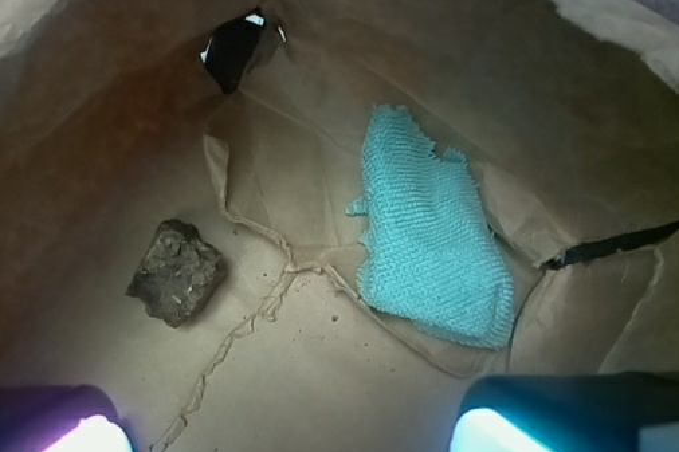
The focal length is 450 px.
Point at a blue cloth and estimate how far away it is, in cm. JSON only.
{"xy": [431, 230], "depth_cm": 16.3}
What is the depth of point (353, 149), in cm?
19.8
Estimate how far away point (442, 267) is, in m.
0.157
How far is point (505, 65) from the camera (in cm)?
13.6
